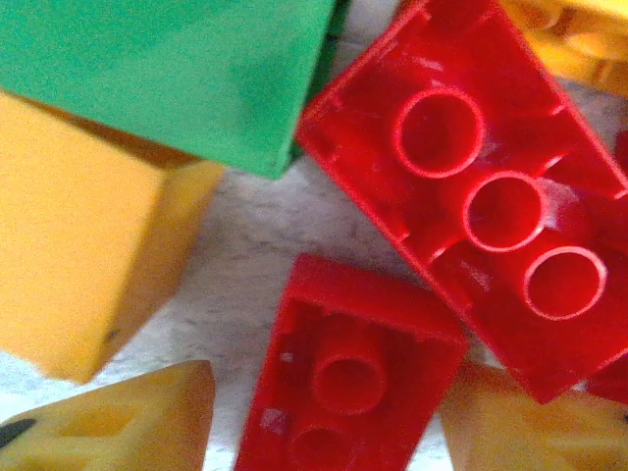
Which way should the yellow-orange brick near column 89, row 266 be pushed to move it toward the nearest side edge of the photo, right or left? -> Left
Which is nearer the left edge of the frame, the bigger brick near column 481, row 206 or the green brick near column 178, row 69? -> The green brick
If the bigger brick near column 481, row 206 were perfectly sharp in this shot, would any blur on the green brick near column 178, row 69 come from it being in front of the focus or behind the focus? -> In front of the focus
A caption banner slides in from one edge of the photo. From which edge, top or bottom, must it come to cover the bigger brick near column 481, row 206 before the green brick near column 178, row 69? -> Bottom
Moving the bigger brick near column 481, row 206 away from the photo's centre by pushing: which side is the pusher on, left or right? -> Left
